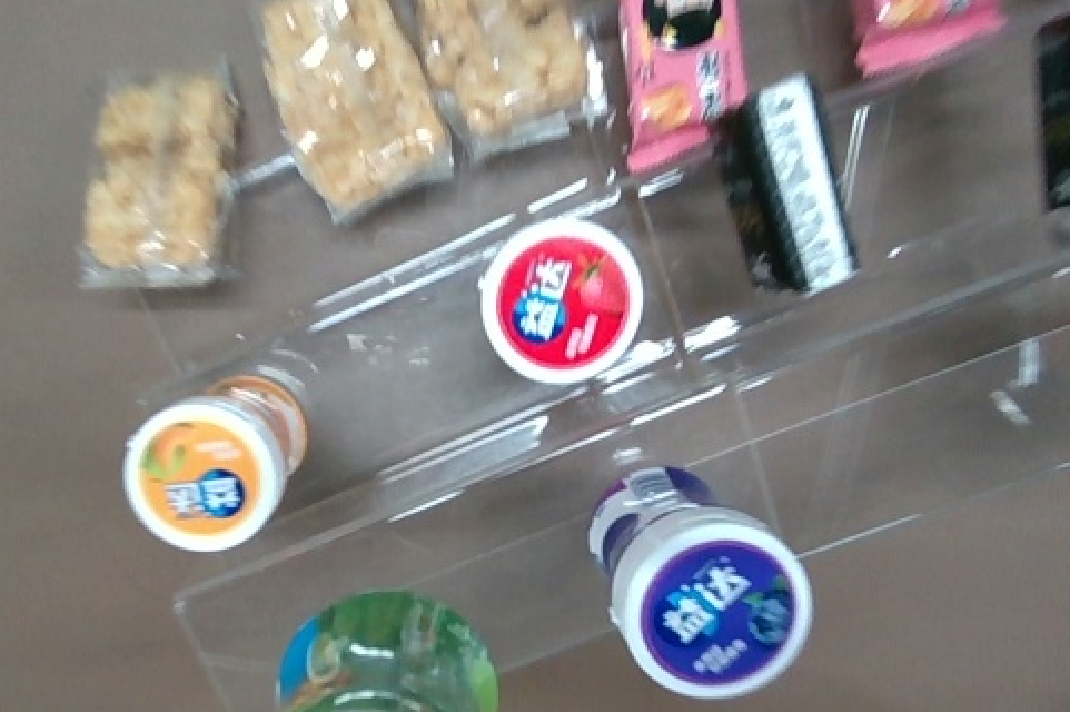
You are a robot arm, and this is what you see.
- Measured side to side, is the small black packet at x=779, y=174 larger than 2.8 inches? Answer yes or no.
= no
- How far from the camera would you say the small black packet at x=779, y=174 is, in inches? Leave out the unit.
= 12.0
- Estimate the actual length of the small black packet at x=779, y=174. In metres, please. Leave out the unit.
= 0.072
